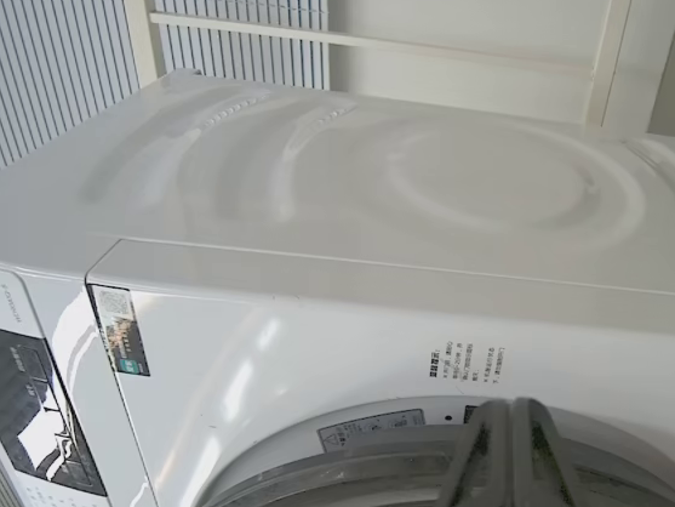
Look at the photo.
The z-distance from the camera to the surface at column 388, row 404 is 41.5 cm.
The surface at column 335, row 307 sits 38.5 cm from the camera.
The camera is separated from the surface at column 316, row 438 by 40.4 cm.
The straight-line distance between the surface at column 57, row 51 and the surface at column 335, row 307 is 123.7 cm.
